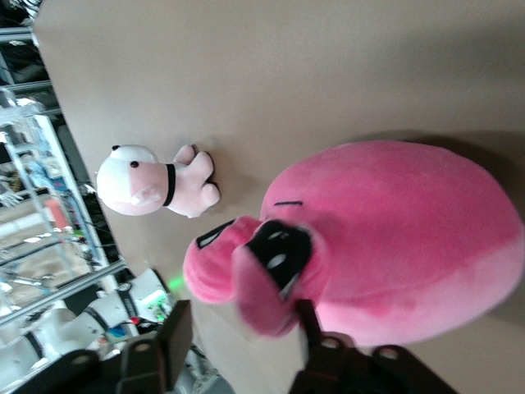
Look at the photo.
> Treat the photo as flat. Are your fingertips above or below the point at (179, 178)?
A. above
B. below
B
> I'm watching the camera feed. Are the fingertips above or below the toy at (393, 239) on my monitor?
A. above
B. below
B
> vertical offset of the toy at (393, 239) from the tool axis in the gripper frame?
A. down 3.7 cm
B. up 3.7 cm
B
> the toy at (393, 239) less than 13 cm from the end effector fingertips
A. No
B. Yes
B
